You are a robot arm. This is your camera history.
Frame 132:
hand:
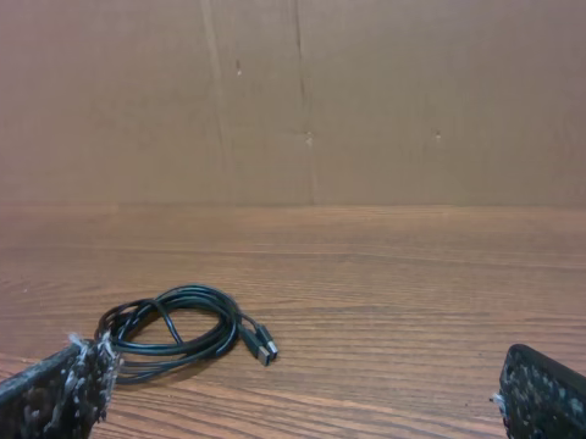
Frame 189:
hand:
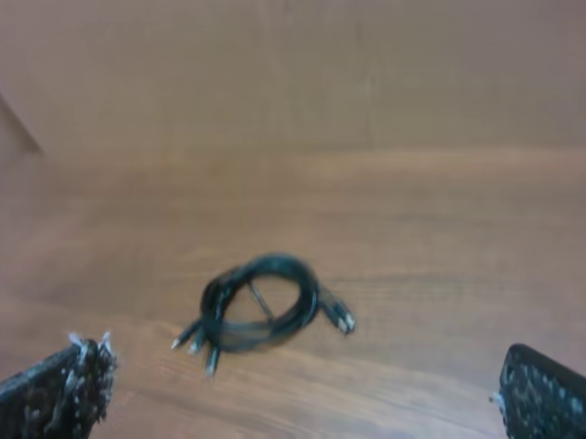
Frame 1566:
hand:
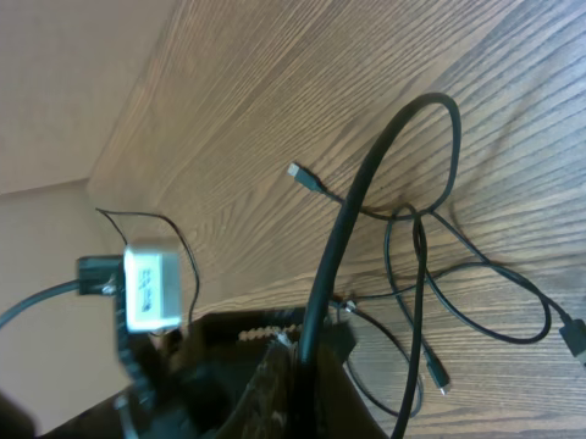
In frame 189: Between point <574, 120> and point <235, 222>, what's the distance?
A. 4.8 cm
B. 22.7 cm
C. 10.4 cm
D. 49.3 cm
D.
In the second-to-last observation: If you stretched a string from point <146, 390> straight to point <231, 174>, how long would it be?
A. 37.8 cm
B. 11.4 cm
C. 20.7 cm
A.
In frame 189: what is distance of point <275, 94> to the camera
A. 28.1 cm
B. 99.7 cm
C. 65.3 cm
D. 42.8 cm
C.
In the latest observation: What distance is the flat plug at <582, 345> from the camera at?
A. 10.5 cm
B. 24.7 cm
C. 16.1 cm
B.
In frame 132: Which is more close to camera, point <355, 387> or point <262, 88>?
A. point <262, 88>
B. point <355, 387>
B.
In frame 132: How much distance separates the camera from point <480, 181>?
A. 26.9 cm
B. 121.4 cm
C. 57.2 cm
C.
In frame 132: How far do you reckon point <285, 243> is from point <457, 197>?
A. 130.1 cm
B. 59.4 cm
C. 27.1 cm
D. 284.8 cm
C.
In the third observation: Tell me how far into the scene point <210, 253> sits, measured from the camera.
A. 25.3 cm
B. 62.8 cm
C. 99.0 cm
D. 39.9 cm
B.
